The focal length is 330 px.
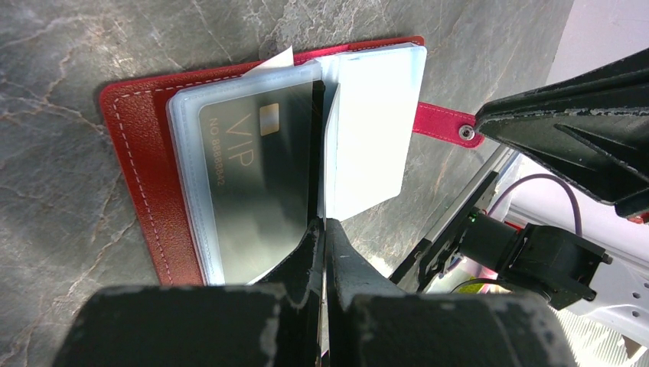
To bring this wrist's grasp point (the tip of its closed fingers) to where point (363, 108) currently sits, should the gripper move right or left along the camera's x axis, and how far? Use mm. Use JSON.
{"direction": "right", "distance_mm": 19}

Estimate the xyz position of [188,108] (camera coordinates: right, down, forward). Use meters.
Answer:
(-0.041, -0.022, 0.096)

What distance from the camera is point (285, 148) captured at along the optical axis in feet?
0.454

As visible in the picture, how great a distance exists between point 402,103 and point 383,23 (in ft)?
0.133

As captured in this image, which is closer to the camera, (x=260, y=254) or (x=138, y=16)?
(x=138, y=16)

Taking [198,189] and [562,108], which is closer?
[198,189]

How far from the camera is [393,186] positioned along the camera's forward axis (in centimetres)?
20.8

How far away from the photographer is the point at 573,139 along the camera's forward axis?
160 mm

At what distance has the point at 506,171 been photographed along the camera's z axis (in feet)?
1.754

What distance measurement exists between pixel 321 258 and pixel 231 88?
0.061 metres

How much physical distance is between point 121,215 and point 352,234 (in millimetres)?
153

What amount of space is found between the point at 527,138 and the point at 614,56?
446 mm

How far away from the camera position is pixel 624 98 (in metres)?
0.136

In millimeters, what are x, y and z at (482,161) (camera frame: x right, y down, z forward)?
(193, -30, 419)

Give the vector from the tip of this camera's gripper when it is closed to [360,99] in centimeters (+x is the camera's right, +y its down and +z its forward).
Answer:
(1.7, -5.9, 0.9)

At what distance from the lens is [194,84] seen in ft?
0.340

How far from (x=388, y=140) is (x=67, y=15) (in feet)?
0.469

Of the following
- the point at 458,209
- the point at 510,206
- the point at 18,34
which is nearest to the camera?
the point at 18,34

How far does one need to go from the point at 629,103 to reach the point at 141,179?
0.613 ft

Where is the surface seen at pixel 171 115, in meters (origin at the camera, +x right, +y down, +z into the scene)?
(-0.046, -0.020, 0.095)

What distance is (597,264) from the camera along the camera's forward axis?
350 millimetres

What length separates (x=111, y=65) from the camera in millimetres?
87

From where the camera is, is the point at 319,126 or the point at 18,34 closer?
the point at 18,34

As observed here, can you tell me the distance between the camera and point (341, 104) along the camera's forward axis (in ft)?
0.503

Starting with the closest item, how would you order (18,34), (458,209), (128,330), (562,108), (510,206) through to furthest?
1. (128,330)
2. (18,34)
3. (562,108)
4. (458,209)
5. (510,206)

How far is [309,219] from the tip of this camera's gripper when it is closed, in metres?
0.027

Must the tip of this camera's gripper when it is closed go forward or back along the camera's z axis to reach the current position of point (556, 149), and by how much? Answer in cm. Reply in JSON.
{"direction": "forward", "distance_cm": 1.9}
